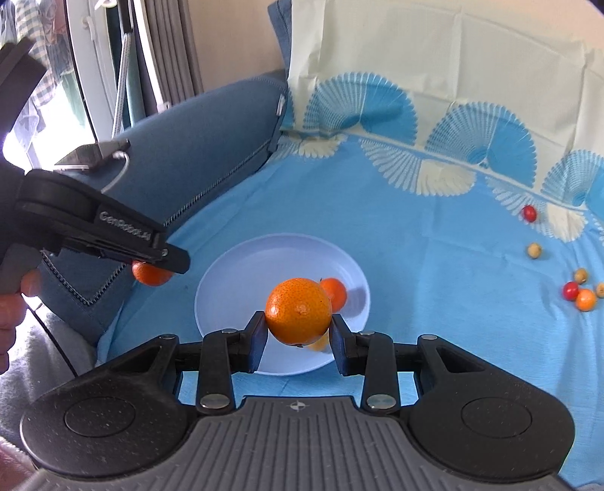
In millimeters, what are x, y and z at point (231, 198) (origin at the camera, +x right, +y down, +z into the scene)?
(-114, -93, 464)

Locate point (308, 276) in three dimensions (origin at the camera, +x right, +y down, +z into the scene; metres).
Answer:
(0.011, 0.028, 0.346)

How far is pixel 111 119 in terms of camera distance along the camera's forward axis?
32.91 inches

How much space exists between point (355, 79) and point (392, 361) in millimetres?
610

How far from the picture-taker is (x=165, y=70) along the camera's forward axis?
73.4 cm

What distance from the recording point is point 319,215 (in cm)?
44.1

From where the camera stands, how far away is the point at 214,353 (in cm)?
8.0

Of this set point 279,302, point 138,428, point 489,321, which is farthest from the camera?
point 489,321

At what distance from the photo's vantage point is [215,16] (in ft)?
2.240

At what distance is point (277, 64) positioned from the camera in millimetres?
746

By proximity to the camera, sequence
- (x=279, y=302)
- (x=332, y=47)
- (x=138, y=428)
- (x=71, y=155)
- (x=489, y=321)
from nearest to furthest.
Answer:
1. (x=138, y=428)
2. (x=279, y=302)
3. (x=489, y=321)
4. (x=71, y=155)
5. (x=332, y=47)

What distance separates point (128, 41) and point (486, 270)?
95.9 centimetres

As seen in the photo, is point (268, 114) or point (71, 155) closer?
point (71, 155)

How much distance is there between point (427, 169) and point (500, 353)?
1.251ft

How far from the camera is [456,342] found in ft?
0.886

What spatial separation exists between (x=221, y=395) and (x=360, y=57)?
2.115 ft

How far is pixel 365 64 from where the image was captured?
1.626 feet

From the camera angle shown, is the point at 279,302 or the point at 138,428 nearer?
the point at 138,428

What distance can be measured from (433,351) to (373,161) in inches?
19.74

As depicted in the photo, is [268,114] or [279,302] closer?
[279,302]

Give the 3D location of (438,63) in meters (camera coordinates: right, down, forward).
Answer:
(0.287, -0.391, 0.432)

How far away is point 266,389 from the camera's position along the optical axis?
25.3 centimetres

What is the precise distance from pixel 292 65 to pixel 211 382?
2.244 feet
